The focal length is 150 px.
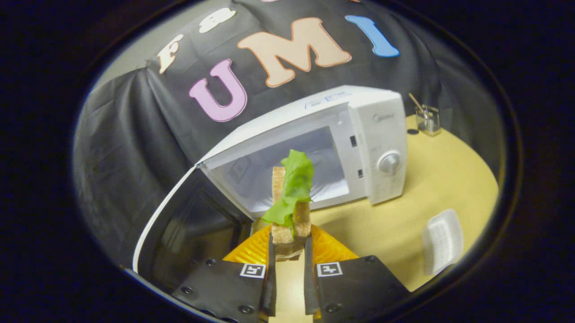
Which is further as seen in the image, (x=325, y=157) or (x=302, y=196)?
(x=325, y=157)

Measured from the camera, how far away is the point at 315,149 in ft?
1.630

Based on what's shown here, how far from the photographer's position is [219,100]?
0.539 m

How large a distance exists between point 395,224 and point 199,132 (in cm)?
89.4

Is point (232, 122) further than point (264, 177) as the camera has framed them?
Yes

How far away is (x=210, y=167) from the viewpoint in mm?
288

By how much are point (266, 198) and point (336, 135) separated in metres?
0.269

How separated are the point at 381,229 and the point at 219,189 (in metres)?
0.383

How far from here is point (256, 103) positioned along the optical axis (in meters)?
0.539

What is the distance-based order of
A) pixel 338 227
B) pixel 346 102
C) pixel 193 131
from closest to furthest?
pixel 346 102 < pixel 338 227 < pixel 193 131

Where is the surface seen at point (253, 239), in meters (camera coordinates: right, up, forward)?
(-0.029, -0.070, 0.103)

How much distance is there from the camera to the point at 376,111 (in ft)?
0.542

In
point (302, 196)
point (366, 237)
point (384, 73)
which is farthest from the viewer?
point (384, 73)

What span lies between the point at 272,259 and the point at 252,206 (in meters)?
0.323

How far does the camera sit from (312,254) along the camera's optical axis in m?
0.081

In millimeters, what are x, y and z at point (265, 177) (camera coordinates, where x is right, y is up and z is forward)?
(-76, -48, 468)

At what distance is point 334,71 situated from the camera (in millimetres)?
428

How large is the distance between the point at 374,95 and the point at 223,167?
1.204 ft

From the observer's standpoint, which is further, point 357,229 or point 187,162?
point 187,162

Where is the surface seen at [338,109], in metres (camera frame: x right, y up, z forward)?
(0.076, 0.096, 0.195)

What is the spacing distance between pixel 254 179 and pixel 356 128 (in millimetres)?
358

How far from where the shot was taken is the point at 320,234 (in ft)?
0.352

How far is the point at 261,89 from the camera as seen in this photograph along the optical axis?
50.2cm
